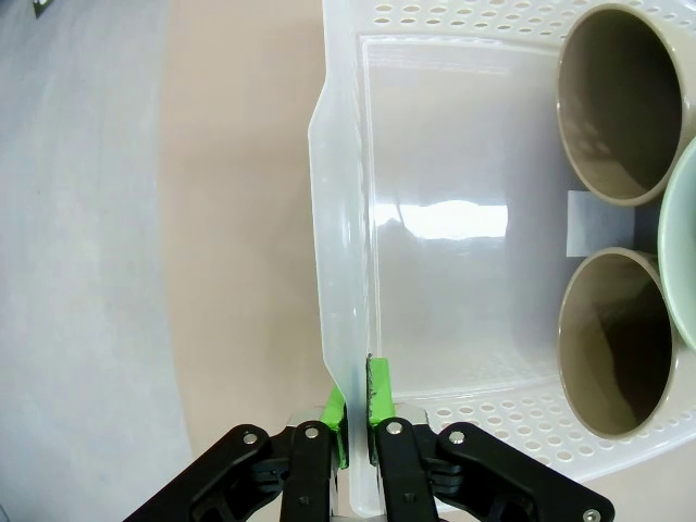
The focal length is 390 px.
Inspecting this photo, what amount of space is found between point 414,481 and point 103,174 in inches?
53.66

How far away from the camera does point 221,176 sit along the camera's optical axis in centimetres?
22.2

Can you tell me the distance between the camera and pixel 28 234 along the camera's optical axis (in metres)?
1.199

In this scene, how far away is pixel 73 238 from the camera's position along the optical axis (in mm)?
1166

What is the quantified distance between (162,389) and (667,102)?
143.6cm

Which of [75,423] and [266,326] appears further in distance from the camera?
[75,423]

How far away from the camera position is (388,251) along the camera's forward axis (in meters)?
0.217

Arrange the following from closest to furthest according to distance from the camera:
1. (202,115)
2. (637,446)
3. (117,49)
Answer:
(637,446) → (202,115) → (117,49)

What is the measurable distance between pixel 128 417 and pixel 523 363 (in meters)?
1.496

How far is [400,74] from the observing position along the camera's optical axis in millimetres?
194

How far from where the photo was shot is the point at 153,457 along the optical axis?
129.0 cm

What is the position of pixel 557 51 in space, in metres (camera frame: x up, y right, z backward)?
(0.124, 0.122, -0.182)

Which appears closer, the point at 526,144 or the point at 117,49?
the point at 526,144

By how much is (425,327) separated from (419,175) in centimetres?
8.8

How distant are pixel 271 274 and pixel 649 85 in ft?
0.772

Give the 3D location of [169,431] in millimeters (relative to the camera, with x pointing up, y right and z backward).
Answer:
(-603, -651, -1250)

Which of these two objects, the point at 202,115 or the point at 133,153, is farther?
the point at 133,153

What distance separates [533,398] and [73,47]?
1.670 metres

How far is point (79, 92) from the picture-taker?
107.2 cm

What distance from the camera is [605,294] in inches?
7.06

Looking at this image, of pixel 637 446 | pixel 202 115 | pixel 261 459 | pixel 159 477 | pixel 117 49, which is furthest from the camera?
pixel 159 477

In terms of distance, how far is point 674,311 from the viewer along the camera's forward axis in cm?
10.4

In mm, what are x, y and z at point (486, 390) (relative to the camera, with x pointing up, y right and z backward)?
(-80, 88, -232)
